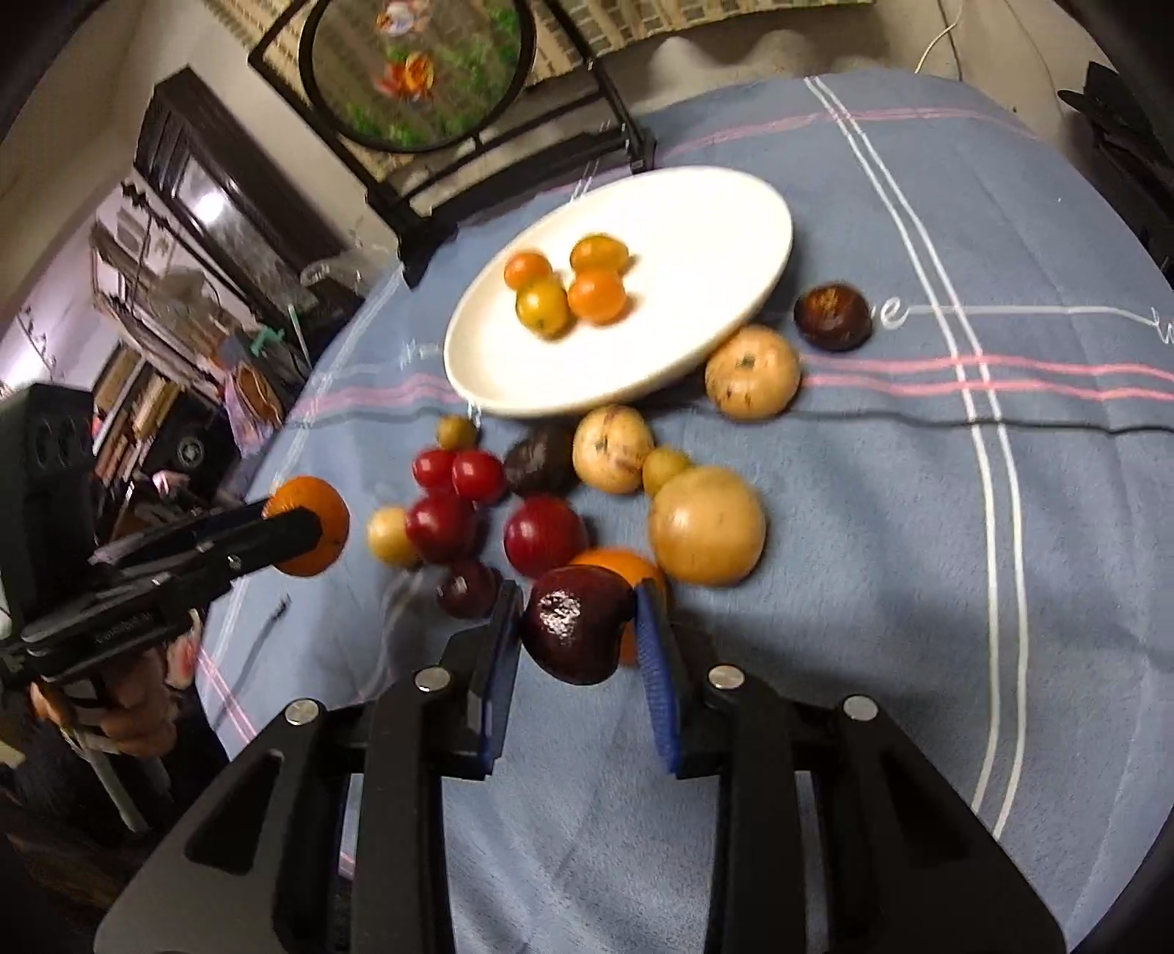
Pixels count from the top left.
the dark red fruit @ <575, 623> camera range (centimeters): 10.6
